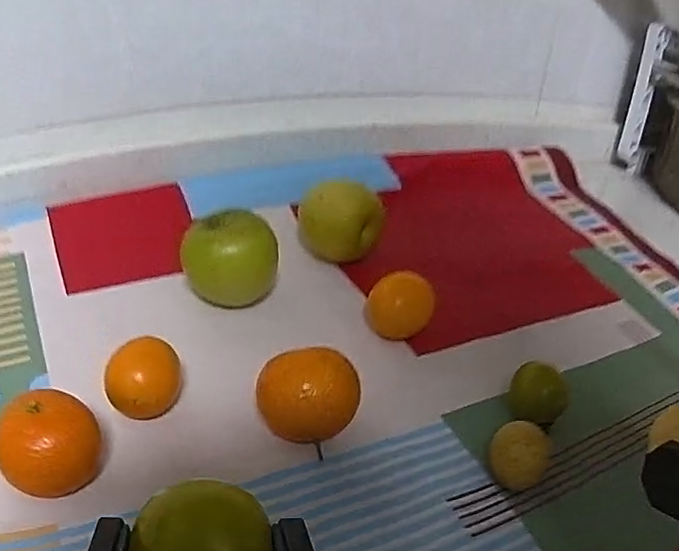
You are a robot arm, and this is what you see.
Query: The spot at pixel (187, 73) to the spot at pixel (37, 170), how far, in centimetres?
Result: I'd say 11.7 cm.
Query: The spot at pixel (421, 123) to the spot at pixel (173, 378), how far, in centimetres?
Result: I'd say 31.9 cm.
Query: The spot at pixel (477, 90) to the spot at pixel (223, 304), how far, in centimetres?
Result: I'd say 32.9 cm.
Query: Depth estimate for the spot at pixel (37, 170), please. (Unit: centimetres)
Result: Maybe 34.5 cm.
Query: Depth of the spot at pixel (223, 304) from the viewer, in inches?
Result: 11.9 in or so.
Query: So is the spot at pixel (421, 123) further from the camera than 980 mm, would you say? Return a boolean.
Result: False
